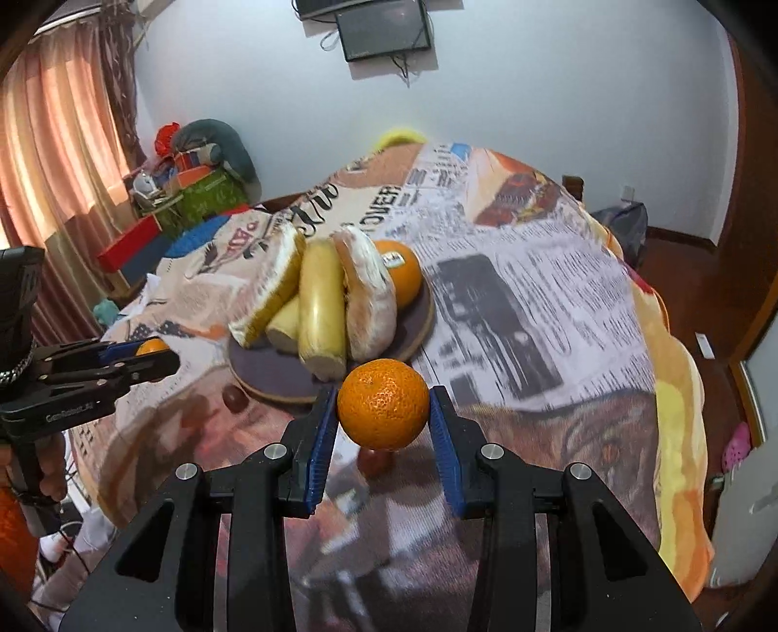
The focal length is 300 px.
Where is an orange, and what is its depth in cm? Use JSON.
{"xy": [382, 398], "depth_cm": 10.6}
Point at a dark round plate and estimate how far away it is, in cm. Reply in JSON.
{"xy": [274, 376], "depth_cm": 23.0}
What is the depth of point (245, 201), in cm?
163.7
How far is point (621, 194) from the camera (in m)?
1.140
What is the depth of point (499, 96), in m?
1.015
